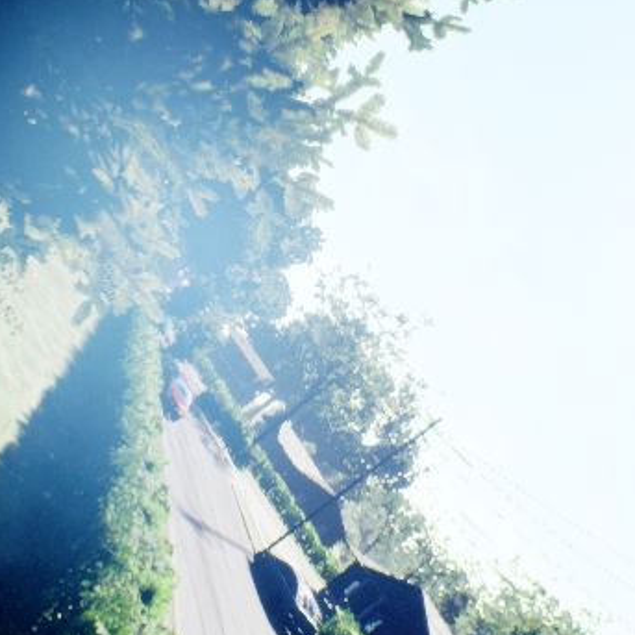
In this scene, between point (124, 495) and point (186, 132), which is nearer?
point (186, 132)

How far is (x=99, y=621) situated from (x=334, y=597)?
52.0 m

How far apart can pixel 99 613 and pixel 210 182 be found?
71267 millimetres

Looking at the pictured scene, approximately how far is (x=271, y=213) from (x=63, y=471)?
19.7ft

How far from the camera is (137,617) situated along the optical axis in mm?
6295

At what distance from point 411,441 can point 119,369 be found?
18965mm

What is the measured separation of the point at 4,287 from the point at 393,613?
40625mm

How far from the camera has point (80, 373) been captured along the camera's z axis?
60.1ft

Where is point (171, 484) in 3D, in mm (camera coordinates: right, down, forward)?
(-5297, 5822, 21648)

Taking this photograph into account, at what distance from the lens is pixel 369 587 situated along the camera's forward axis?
52006mm

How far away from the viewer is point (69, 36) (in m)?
6.55

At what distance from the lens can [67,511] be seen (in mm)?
8563

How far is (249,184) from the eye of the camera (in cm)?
977

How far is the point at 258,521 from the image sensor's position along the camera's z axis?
4148cm

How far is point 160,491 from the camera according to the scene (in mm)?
9692

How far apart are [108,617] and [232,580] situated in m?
17.1

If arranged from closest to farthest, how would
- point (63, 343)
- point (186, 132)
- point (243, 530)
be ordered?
point (186, 132)
point (63, 343)
point (243, 530)

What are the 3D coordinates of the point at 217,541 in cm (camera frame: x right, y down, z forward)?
(-392, 842, 2353)

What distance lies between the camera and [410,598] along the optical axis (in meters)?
41.2

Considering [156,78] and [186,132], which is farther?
[186,132]

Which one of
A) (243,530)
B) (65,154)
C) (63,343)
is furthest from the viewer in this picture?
(243,530)

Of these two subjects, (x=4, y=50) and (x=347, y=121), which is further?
(x=4, y=50)

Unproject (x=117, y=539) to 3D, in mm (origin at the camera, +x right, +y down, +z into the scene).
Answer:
(-2380, 2572, 7179)
